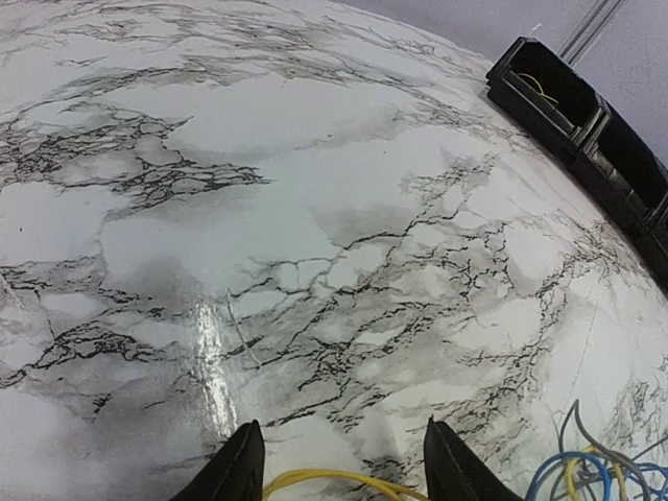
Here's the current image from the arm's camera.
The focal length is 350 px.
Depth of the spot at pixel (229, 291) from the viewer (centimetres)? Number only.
12.1
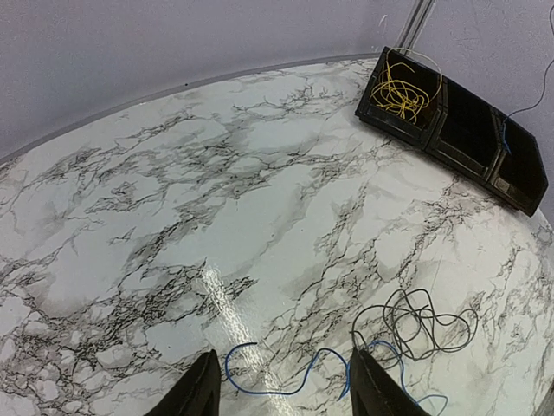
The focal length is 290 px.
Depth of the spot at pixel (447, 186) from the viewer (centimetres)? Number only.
40.7
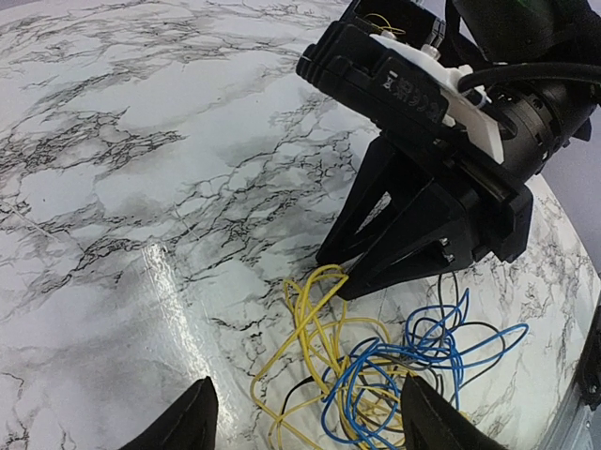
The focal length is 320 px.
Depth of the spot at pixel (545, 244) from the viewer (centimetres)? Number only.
34.9
